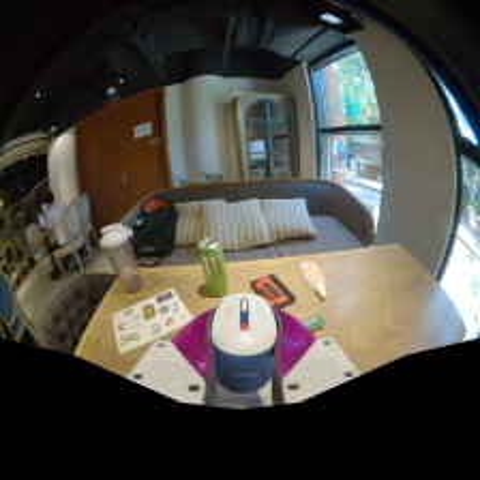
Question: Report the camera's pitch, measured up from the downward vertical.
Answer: 63 degrees

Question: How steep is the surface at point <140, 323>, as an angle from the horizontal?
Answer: 1 degree

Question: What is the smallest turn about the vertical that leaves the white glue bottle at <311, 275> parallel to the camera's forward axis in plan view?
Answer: 5 degrees

